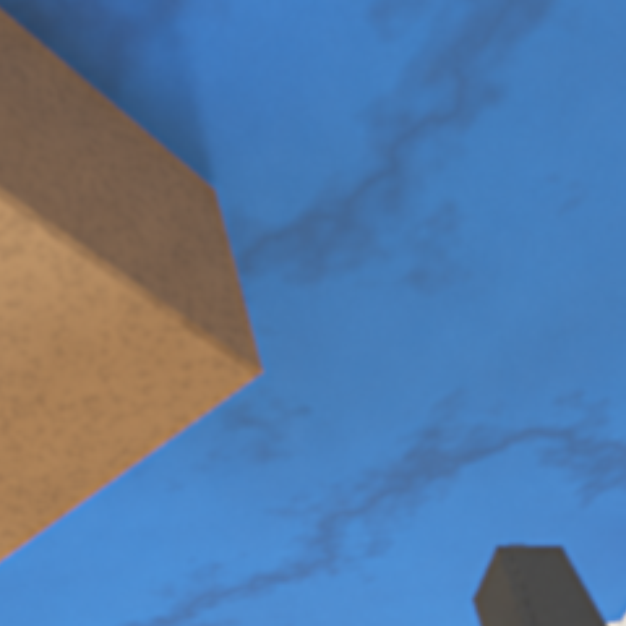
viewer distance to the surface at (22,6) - 12.9 centimeters
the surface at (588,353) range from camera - 21.1 centimeters
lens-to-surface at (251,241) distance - 16.8 centimeters
